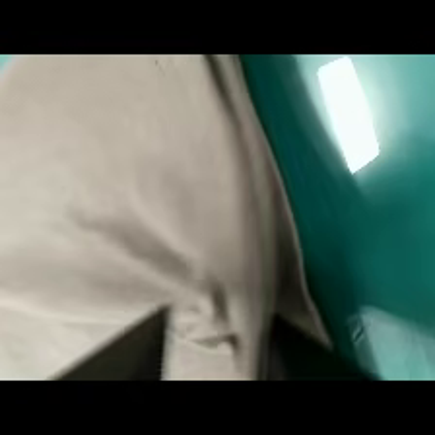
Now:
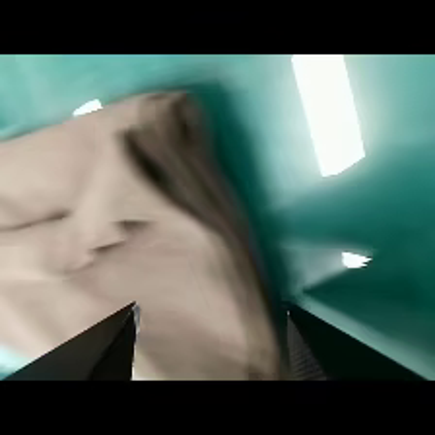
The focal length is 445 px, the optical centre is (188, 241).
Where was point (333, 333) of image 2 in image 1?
on the gripper
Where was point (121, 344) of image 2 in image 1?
on the gripper
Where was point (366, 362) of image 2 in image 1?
on the gripper
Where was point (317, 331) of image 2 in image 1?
on the gripper
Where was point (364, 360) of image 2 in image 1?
on the gripper
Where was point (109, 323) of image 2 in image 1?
on the gripper
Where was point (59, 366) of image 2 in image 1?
on the gripper
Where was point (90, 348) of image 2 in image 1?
on the gripper
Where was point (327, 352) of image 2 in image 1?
on the gripper
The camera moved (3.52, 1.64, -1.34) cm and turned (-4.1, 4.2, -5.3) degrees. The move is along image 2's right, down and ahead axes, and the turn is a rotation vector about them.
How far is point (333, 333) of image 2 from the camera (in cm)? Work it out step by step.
Same point in image 1: it moves with the camera, so can't triangulate
Depth by eye ~ 15.8 cm
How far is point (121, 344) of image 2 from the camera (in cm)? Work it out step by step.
Same point in image 1: it moves with the camera, so can't triangulate
Depth by eye ~ 16.9 cm
